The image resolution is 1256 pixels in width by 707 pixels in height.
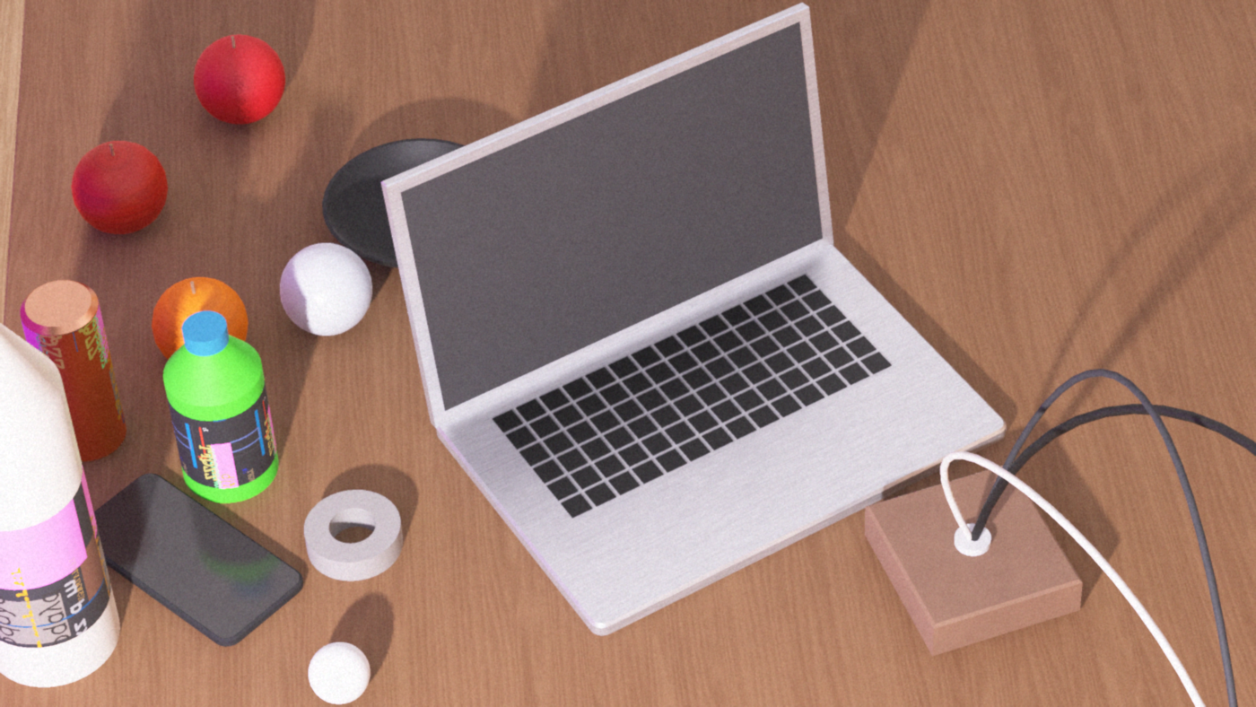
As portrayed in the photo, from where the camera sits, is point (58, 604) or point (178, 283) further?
point (178, 283)

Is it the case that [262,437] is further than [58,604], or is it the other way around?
[262,437]

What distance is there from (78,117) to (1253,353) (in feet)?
3.036

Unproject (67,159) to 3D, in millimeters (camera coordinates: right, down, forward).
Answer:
(-434, -150, 2453)

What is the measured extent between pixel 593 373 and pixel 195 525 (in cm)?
30.2

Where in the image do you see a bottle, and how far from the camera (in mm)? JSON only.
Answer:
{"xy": [220, 412], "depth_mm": 2130}

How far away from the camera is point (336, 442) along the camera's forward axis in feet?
7.315

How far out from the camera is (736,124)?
2.229 metres

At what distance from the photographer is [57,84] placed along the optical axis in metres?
2.516

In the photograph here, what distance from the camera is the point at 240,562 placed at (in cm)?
214.3

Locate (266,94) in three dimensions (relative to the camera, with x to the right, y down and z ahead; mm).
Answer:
(-278, -199, 2439)

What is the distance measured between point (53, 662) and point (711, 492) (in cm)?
45.6

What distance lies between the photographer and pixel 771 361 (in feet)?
7.384

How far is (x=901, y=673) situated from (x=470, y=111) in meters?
0.644

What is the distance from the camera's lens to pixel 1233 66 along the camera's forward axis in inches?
97.41

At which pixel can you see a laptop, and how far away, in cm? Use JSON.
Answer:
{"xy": [667, 329], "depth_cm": 227.8}

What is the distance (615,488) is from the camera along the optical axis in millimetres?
2171

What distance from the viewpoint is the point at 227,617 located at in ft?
6.922

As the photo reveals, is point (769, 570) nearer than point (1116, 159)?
Yes
